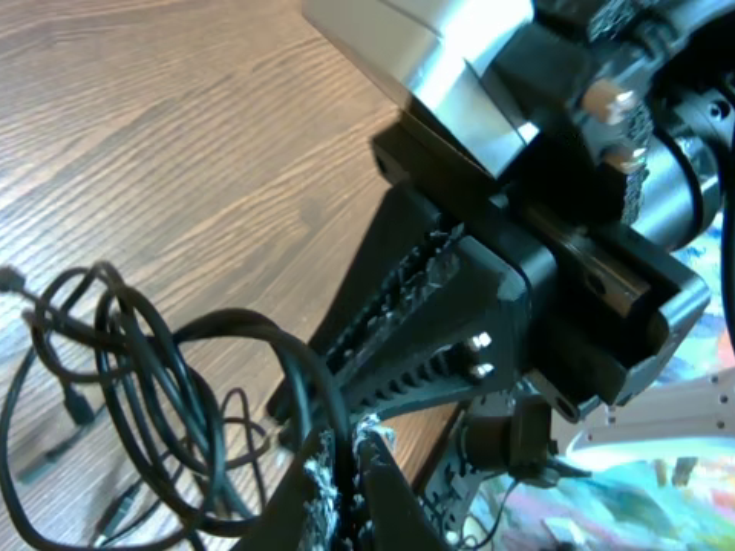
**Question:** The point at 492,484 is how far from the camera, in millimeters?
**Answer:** 622

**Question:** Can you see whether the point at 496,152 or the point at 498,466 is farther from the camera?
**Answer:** point at 498,466

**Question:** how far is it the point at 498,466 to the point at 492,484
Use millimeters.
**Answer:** 103

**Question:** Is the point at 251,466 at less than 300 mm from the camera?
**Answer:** no

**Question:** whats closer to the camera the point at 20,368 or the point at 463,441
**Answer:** point at 20,368

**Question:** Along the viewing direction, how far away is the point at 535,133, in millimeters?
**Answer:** 95

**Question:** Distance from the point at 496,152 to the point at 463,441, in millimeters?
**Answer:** 539

